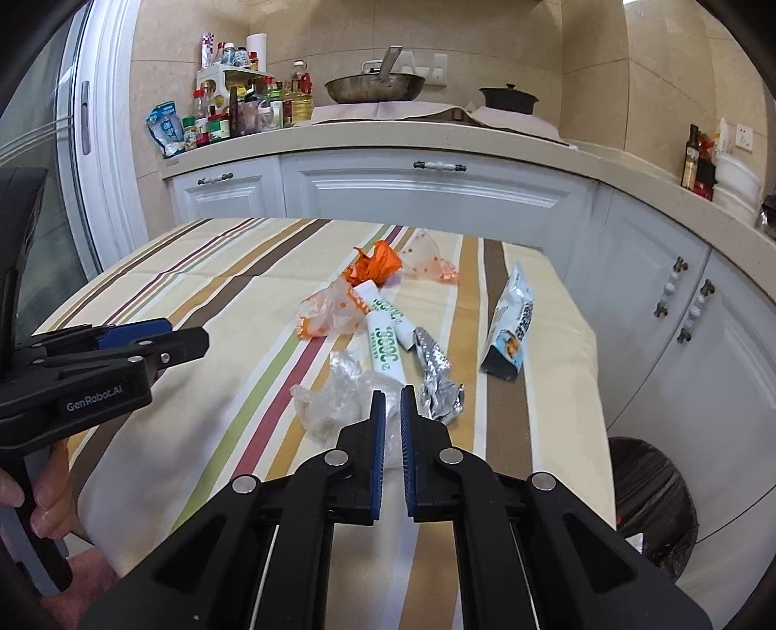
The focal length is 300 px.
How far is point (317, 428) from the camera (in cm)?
16.2
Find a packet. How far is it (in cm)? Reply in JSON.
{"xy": [502, 362], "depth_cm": 19.4}
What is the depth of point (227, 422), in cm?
16.7
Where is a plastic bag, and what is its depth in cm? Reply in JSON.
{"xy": [421, 259], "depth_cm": 30.8}
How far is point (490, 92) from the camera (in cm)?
67.0
